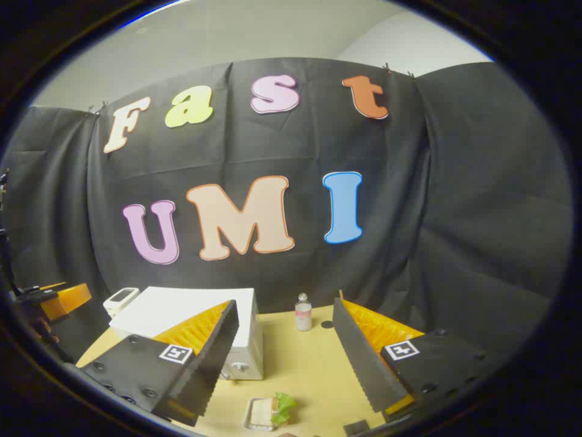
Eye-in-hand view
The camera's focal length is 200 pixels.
Question: Depth of the small bottle seen at [304, 312] from the viewer? Use centimetres. Number only.
Answer: 62.6

Question: Give the 3D distance separating the small bottle seen at [304, 312] and the microwave seen at [180, 315]. Use centimetres. Number only.
Answer: 41.9

Question: From this vantage point, how far off is pixel [244, 348]? Use centimetres. Number only.
Answer: 32.1

Question: Please report the distance between the lens and the microwave seen at [180, 315]. Use centimetres. Number only.
Answer: 41.7

